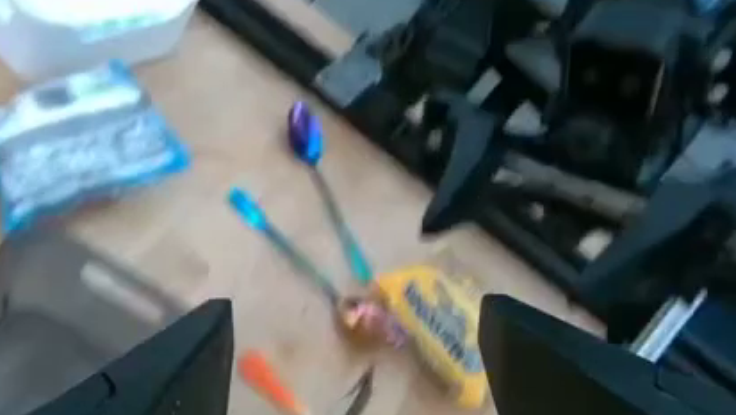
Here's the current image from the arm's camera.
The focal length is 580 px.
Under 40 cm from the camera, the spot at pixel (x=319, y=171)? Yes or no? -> No.
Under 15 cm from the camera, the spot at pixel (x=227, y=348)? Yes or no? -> Yes.
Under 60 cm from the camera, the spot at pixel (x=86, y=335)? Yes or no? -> Yes.
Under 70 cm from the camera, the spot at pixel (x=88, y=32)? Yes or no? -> Yes.
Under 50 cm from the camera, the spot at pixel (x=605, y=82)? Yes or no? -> Yes.
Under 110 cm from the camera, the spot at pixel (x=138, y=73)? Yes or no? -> Yes.
